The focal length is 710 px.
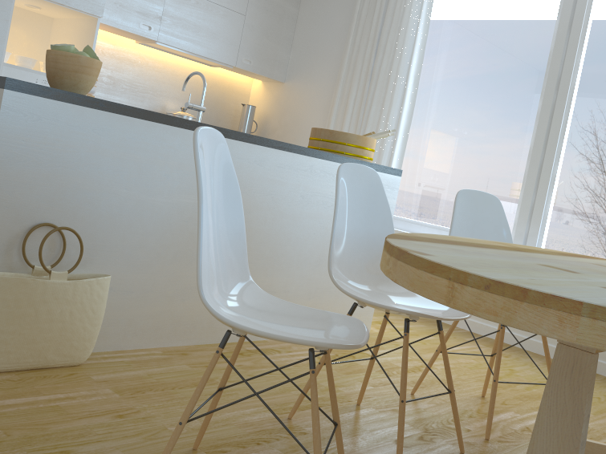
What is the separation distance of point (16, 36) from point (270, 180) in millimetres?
2456

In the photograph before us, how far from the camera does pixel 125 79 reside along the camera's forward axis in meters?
5.32

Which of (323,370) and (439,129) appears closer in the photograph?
(323,370)

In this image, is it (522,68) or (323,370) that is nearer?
(323,370)

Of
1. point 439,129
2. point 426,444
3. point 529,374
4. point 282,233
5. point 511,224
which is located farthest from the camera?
point 439,129

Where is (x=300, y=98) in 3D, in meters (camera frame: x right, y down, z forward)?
(-0.02, -1.09, 5.95)

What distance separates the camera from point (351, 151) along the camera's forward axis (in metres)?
3.87

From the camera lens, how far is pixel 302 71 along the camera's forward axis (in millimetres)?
5962

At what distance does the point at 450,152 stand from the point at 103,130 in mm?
3161

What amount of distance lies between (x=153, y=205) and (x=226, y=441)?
1026mm

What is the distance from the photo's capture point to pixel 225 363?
293 cm

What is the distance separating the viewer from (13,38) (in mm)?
4584

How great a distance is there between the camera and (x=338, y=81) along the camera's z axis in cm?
562

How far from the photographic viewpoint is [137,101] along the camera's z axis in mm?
5444

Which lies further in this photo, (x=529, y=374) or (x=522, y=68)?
(x=522, y=68)

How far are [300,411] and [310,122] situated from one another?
3649 mm

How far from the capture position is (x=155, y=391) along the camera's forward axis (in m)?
2.43

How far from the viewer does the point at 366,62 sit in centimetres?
546

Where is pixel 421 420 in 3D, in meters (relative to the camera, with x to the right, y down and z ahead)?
(0.44, 0.73, 2.75)

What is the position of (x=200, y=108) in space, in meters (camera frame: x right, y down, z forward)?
(-0.43, -0.49, 2.92)

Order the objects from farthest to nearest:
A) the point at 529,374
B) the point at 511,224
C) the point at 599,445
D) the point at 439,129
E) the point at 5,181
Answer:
the point at 439,129 → the point at 511,224 → the point at 529,374 → the point at 599,445 → the point at 5,181

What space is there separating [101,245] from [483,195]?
165 cm

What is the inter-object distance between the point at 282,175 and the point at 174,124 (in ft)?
2.28
